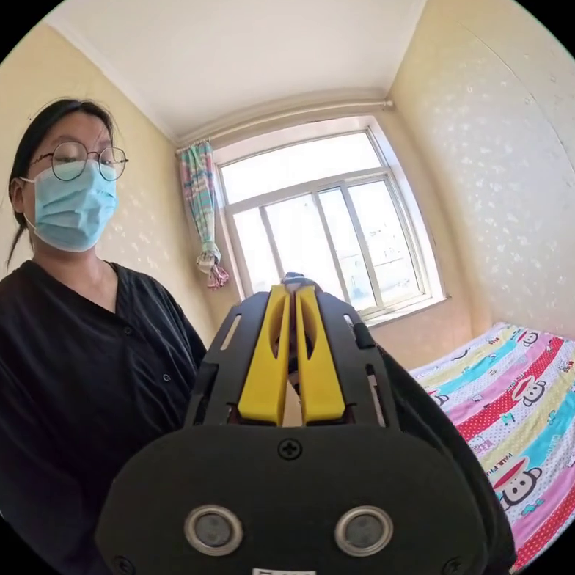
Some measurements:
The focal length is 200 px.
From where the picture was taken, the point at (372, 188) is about 2.0 meters away.
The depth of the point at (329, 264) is 2.1 meters.
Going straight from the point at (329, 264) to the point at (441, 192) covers 1.4 meters.
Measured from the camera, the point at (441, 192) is 1.6 meters away.
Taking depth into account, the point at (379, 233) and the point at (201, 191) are 1.9 meters apart.
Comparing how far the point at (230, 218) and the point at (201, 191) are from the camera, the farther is the point at (230, 218).
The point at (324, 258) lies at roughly 2.1 meters from the camera.
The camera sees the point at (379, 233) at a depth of 2.0 meters.
